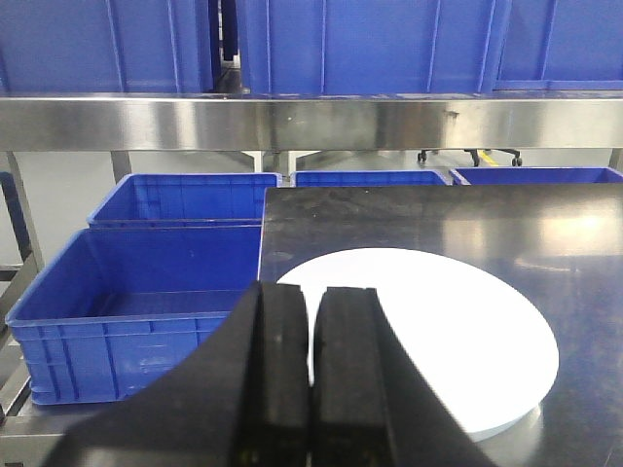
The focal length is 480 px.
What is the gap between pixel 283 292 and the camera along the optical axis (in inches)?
4.36

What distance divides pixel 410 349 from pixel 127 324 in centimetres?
54.7

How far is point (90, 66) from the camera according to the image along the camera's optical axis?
535mm

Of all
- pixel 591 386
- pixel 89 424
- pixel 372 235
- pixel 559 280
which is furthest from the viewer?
pixel 372 235

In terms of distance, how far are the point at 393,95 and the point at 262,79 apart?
6.14 inches

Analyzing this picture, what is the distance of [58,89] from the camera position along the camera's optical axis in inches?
21.32

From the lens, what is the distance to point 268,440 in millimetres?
78

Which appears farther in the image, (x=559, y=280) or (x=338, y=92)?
(x=338, y=92)

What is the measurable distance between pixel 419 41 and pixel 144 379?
0.652m

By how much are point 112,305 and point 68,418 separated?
31.7 cm

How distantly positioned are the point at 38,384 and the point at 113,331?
16.6cm

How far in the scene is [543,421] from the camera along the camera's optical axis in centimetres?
26.4

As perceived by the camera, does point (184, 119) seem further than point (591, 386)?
Yes

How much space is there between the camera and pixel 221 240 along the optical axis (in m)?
1.054

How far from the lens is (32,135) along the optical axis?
21.49 inches

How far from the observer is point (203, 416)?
2.56 inches

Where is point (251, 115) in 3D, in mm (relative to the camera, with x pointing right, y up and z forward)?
(-56, 111, 554)

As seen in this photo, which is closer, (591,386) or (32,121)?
(591,386)

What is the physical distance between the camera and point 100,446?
5.6cm

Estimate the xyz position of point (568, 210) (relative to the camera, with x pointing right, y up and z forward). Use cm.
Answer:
(29.2, 0.1, 53.0)

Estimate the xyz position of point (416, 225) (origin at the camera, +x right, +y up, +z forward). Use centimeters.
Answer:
(11.8, -1.4, 49.4)

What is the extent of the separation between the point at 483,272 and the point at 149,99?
38.4cm

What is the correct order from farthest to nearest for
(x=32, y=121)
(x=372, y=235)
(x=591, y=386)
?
(x=32, y=121)
(x=372, y=235)
(x=591, y=386)
